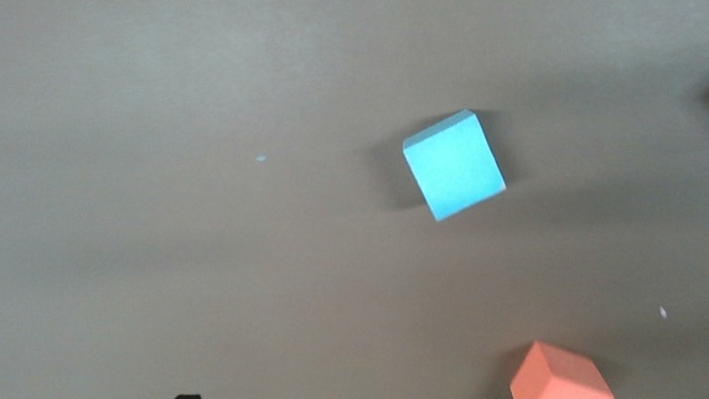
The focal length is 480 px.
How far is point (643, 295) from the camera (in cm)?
44.8
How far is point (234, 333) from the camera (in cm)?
48.8
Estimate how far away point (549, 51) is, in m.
0.381
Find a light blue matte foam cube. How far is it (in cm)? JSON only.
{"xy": [449, 156], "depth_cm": 35.8}
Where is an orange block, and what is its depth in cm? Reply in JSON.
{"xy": [562, 394], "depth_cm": 42.2}
